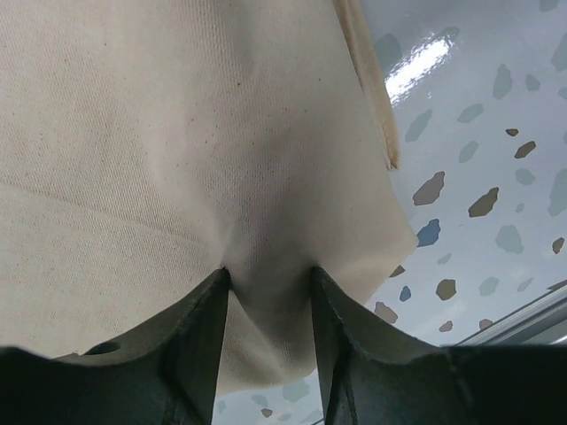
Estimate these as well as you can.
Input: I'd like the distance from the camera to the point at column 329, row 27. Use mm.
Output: 134mm
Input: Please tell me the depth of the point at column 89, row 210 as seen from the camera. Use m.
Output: 0.161m
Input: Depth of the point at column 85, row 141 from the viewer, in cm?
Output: 14.9cm
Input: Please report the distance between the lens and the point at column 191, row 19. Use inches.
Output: 4.9in
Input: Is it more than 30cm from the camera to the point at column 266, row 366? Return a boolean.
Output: False
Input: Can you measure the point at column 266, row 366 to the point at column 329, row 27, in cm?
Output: 15.7cm
